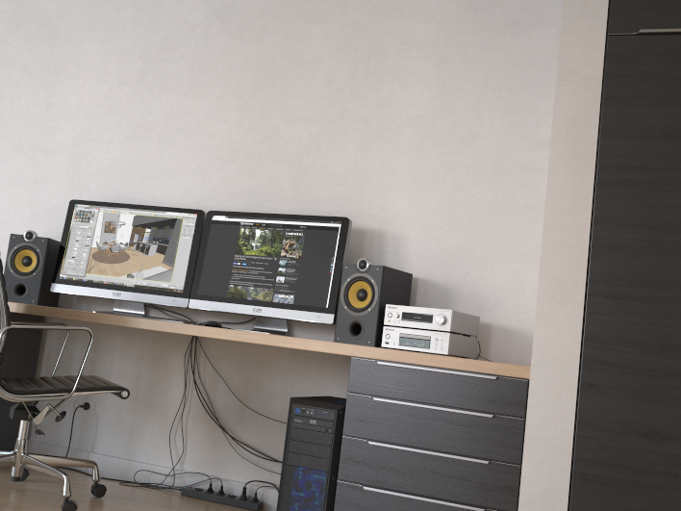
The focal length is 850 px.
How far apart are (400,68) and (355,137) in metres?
0.36

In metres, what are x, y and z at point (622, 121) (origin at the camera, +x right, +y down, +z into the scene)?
(0.94, -0.45, 2.92)

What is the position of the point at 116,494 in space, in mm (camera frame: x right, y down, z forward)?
(-953, 1017, 3605)

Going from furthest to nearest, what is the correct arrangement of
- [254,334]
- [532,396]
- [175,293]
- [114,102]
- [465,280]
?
[114,102]
[175,293]
[465,280]
[254,334]
[532,396]

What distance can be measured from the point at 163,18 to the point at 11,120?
102 centimetres

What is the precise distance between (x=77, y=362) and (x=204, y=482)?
0.89 m

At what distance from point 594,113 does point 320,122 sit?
4.45 ft

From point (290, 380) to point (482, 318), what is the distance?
879 millimetres

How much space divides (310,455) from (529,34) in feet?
6.49

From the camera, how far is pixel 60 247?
4.03 metres

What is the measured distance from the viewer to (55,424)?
13.5ft

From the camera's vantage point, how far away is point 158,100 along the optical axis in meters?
4.19

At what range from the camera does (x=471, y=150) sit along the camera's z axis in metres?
3.67

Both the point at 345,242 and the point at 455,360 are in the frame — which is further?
the point at 345,242

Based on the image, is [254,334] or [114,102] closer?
[254,334]

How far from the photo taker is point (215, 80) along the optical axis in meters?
4.11

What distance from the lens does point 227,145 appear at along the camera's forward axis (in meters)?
4.04

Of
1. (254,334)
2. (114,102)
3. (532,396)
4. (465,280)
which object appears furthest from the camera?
(114,102)

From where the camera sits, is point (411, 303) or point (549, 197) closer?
point (549, 197)

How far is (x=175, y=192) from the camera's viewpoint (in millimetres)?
4087

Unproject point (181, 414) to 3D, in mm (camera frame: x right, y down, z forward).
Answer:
(-735, 732, 3912)

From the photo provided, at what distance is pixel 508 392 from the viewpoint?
9.55 feet

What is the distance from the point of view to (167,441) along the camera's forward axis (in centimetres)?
391
